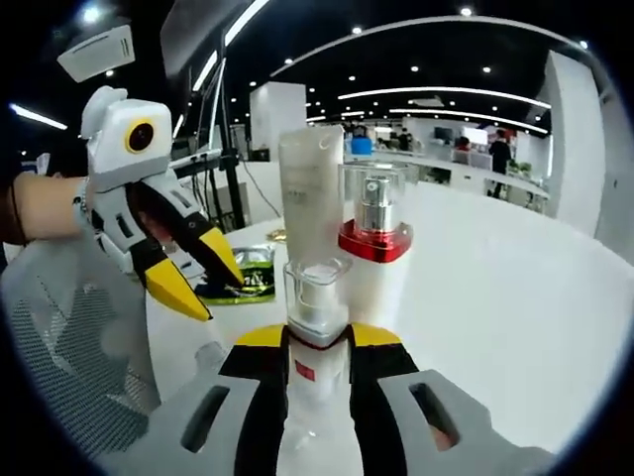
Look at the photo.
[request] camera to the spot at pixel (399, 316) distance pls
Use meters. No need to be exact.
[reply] Approx. 0.21 meters
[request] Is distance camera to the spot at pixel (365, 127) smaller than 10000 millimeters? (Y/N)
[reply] Y
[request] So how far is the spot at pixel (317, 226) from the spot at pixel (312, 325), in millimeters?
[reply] Approx. 64 millimeters
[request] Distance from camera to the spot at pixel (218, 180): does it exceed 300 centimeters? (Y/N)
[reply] N
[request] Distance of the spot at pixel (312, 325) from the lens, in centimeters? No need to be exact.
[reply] Approx. 10 centimeters
